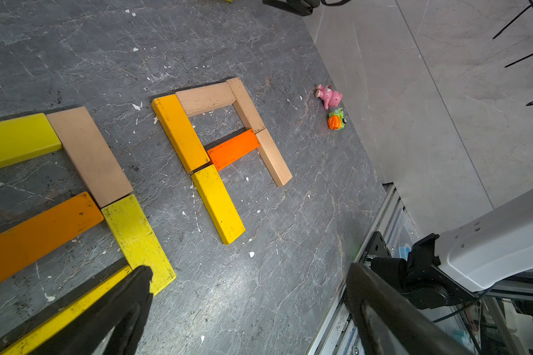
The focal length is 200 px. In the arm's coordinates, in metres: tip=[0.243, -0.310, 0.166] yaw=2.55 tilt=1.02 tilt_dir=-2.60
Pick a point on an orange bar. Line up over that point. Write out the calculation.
Orange bar: at (17, 250)
Going straight down, the gripper lands at: (170, 270)
Offset right in the picture ~ -0.110 m
Offset up in the picture ~ 0.014 m
Picture right, in the arm's axes = (cos(yaw), sin(yaw)) = (cos(2.55), sin(2.55)) = (-0.830, 0.558)
Picture up, in the arm's axes = (-sin(yaw), cos(yaw)) = (-0.558, -0.830)
Move = offset right * picture right + offset up * picture up = -0.110 * (-0.830, 0.558) + 0.014 * (-0.558, -0.830) = (0.083, -0.073) m
Target = tip + move = (0.243, -0.310) + (0.083, -0.073) = (0.326, -0.383) m
Length of the move = sqrt(0.083**2 + (-0.073)**2) = 0.111 m
Lined up to begin with (within 0.02 m)? 0.111 >= 0.02, so no
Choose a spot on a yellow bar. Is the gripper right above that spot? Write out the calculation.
Yellow bar: at (124, 216)
Going straight down, the gripper lands at: (170, 270)
Offset right in the picture ~ -0.048 m
Offset up in the picture ~ 0.044 m
Picture right, in the arm's axes = (cos(yaw), sin(yaw)) = (cos(2.55), sin(2.55)) = (-0.830, 0.558)
Picture up, in the arm's axes = (-sin(yaw), cos(yaw)) = (-0.558, -0.830)
Move = offset right * picture right + offset up * picture up = -0.048 * (-0.830, 0.558) + 0.044 * (-0.558, -0.830) = (0.015, -0.063) m
Target = tip + move = (0.243, -0.310) + (0.015, -0.063) = (0.258, -0.373) m
Length of the move = sqrt(0.015**2 + (-0.063)**2) = 0.065 m
Lined up (within 0.02 m)? 0.065 >= 0.02, so no
